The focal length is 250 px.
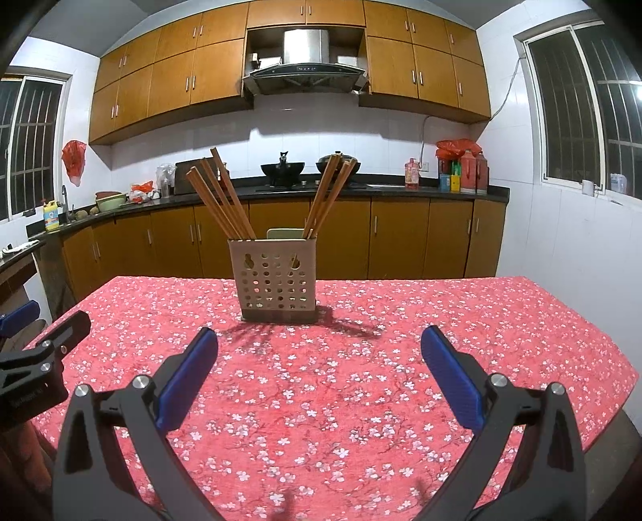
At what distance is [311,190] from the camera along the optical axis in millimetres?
1489

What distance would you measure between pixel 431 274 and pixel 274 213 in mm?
1190

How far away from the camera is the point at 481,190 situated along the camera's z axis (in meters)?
1.702

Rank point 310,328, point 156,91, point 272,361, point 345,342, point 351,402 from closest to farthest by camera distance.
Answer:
point 351,402 < point 272,361 < point 345,342 < point 310,328 < point 156,91

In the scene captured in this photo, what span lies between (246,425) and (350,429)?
0.354 feet

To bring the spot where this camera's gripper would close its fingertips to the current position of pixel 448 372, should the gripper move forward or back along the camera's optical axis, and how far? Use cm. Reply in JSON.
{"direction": "back", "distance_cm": 4.8}

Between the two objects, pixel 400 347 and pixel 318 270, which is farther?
pixel 318 270

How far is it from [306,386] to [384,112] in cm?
218.4

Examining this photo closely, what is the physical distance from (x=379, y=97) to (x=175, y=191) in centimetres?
185.6

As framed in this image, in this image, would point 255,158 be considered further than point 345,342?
Yes

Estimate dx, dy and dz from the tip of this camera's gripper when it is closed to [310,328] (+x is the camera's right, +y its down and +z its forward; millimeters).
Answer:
(-17, 71, 257)

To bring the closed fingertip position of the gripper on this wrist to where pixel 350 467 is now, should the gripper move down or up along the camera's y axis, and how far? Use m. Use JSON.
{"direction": "down", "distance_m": 0.151}

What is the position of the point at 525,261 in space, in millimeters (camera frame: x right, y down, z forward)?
(1542, -1, 1374)

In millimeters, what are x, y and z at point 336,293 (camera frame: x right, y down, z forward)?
(34, 65, 502)

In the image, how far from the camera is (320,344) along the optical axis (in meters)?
0.346

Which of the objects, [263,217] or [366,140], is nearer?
[263,217]

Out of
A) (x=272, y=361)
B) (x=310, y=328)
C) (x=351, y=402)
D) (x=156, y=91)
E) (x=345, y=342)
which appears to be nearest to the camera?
(x=351, y=402)

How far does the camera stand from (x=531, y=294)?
0.452 m

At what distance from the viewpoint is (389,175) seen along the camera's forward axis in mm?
1982

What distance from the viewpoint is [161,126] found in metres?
1.645

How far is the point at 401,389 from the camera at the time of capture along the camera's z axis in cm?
25.6

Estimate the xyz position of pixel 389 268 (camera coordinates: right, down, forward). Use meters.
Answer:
(0.475, 0.051, 1.656)

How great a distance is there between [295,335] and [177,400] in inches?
12.18

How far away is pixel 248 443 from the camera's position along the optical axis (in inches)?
7.37

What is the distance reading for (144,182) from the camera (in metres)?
1.852

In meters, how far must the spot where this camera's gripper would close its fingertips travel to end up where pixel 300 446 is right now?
0.156

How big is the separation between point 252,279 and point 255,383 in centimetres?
16.4
